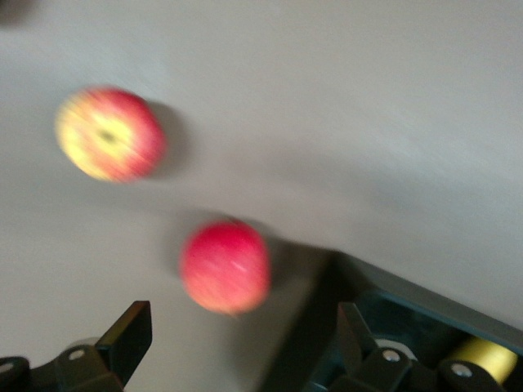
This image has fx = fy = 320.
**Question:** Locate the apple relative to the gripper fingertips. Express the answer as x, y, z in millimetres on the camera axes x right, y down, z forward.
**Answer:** [-100, -109, 63]

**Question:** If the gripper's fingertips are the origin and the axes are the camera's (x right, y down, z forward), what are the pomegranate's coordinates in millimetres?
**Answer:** [-20, -10, 82]

